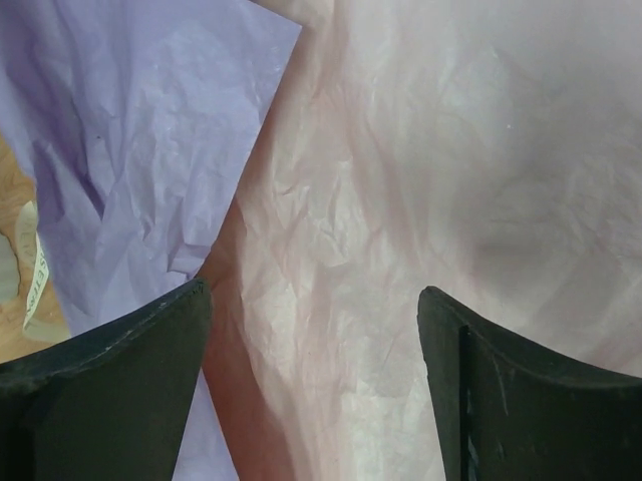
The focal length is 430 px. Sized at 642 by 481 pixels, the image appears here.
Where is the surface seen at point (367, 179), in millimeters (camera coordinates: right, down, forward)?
(21, -28, 196)

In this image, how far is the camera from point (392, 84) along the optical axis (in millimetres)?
171

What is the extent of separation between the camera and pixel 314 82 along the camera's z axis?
19.8cm

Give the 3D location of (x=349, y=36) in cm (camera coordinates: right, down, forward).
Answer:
(1.2, -8.4, 17.7)

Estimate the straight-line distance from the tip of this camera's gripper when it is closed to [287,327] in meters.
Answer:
0.11

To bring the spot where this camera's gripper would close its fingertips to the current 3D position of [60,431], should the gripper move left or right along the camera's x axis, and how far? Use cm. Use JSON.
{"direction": "left", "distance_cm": 3.9}

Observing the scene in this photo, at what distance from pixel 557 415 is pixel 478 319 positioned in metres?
0.05

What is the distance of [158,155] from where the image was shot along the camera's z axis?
200 mm

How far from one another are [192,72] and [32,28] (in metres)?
0.15

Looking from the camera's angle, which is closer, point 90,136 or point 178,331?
point 178,331

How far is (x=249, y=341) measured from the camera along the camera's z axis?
274mm

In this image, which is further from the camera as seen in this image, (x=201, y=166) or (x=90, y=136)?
(x=90, y=136)

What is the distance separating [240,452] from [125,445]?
0.23 meters

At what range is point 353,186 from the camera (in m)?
0.20

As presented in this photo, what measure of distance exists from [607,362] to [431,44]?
13.2 centimetres

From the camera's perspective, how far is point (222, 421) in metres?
0.29

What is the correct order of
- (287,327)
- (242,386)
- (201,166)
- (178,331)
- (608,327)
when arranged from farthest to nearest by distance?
(242,386), (287,327), (201,166), (608,327), (178,331)

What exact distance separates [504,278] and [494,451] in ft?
0.34

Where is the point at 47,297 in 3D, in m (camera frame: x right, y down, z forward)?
(-0.251, 0.052, 0.397)

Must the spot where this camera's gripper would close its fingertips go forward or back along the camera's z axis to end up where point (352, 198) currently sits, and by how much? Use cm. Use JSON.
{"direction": "forward", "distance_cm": 5.6}

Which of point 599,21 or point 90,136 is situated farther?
point 90,136

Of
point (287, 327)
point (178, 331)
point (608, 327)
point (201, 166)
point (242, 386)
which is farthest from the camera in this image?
point (242, 386)

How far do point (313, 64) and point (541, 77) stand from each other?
0.325 feet

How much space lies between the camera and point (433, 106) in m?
0.16

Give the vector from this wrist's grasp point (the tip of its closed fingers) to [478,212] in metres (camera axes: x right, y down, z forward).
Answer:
(0.066, -0.028, 0.020)

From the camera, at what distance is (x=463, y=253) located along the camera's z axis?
17.9cm

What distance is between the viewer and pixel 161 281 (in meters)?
0.21
